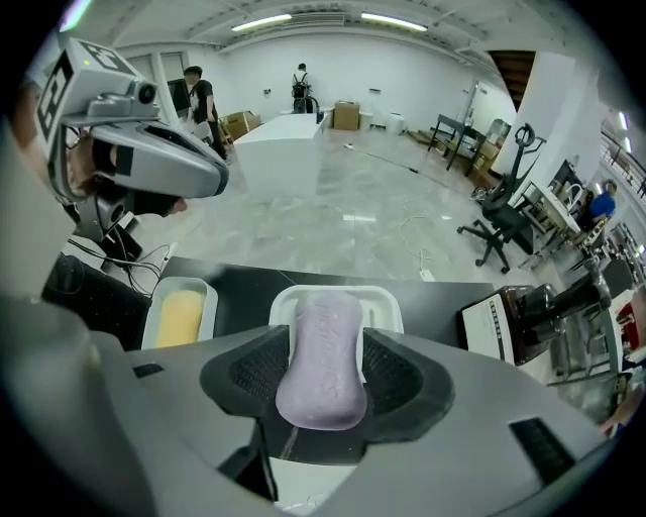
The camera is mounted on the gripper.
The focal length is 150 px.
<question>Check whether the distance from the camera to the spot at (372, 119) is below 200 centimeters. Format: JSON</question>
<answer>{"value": false}</answer>
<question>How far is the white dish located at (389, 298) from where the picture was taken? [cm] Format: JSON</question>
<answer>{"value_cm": 12.2}</answer>
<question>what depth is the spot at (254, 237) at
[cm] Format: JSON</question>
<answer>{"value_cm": 119.3}</answer>
